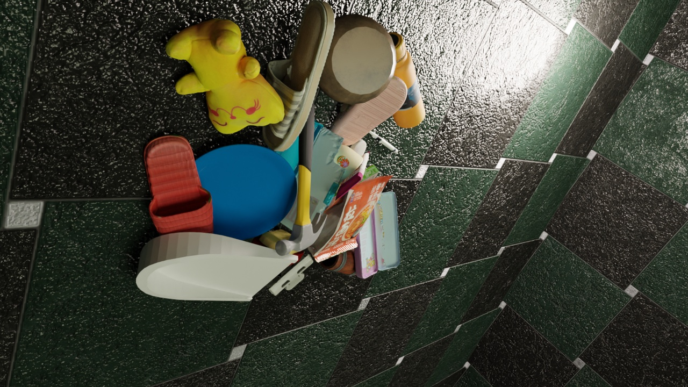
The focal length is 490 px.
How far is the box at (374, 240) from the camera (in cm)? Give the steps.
Edges: (382, 192), (386, 270)
Actual size across the line of sight: about 20.5 cm
Apparent size = sqrt((386 - 382)^2 + (270 - 192)^2) = 78 px
Depth = focal length * actual size / apparent size = 490 * 20.5 / 78 = 128.8 cm
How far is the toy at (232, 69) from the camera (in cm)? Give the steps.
Edges: (203, 21), (264, 126)
Actual size across the line of sight: about 18.8 cm
Apparent size = sqrt((264 - 203)^2 + (126 - 21)^2) = 121 px
Depth = focal length * actual size / apparent size = 490 * 18.8 / 121 = 76.1 cm
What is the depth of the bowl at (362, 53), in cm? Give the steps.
Edges: (356, 14), (356, 104)
Actual size across the line of sight: about 16.3 cm
Apparent size = 104 - 14 = 90 px
Depth = focal length * actual size / apparent size = 490 * 16.3 / 90 = 88.7 cm
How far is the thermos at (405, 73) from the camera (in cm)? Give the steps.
Edges: (400, 34), (403, 128)
Actual size across the line of sight: about 20.5 cm
Apparent size = sqrt((403 - 400)^2 + (128 - 34)^2) = 94 px
Depth = focal length * actual size / apparent size = 490 * 20.5 / 94 = 106.9 cm
